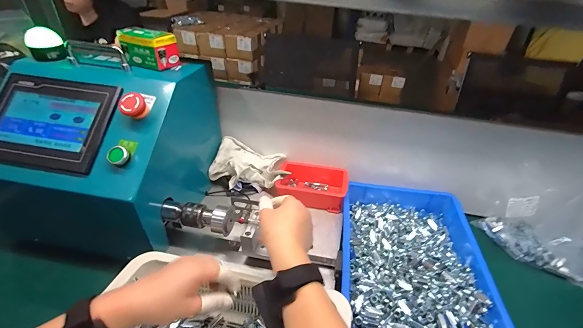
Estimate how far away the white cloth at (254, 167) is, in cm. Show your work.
Opposite edges: (218, 150), (290, 174)
Real span ≈ 17.1 cm
Apparent span = √((290 - 218)² + (174 - 150)²) = 76 px
Focal length ≈ 290 px
Depth = focal length · real span / apparent span = 290 · 17.1 / 76 = 65.2 cm
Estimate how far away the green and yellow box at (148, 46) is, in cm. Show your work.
Opposite edges: (118, 44), (179, 53)
Real span ≈ 10.8 cm
Apparent span = √((179 - 118)² + (53 - 44)²) = 62 px
Depth = focal length · real span / apparent span = 290 · 10.8 / 62 = 50.5 cm
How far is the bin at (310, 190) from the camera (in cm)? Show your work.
Opposite edges: (276, 181), (344, 196)
Real span ≈ 15.6 cm
Apparent span = √((344 - 276)² + (196 - 181)²) = 70 px
Depth = focal length · real span / apparent span = 290 · 15.6 / 70 = 64.6 cm
